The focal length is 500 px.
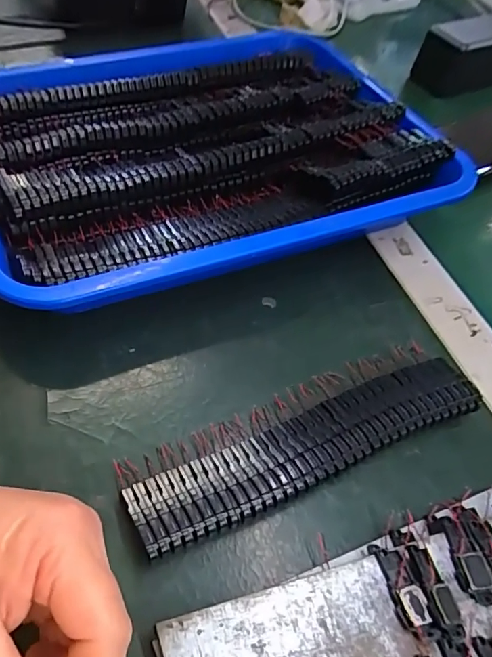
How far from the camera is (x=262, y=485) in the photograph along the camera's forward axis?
0.25 metres

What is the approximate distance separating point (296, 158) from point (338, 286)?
0.10m

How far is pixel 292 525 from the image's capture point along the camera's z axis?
0.26m

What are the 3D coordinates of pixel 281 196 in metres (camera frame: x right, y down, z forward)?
(0.021, -0.093, 0.378)

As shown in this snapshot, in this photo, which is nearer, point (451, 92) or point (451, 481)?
point (451, 481)

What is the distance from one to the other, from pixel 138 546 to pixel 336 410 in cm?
13.4

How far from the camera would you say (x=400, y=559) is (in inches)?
9.39

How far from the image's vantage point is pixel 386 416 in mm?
293

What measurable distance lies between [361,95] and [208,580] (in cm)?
39.7

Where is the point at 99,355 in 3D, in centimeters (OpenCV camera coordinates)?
(-9.3, 1.8, 29.7)

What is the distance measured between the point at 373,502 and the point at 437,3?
73.6 centimetres

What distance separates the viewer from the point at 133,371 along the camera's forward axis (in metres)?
0.29

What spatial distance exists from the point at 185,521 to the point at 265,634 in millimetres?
59

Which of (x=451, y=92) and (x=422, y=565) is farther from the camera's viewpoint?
(x=451, y=92)

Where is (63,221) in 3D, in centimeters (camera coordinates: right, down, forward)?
(-12.6, -7.2, 32.8)

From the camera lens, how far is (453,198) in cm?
39.1

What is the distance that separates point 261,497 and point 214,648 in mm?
71

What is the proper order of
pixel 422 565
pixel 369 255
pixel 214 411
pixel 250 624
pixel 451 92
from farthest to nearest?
pixel 451 92, pixel 369 255, pixel 214 411, pixel 422 565, pixel 250 624

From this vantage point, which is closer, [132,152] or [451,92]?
[132,152]

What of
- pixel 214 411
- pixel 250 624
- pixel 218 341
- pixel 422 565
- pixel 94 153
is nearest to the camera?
pixel 250 624

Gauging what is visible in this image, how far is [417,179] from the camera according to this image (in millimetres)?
418

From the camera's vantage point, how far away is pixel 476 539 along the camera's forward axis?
0.25 meters

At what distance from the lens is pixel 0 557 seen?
0.471ft
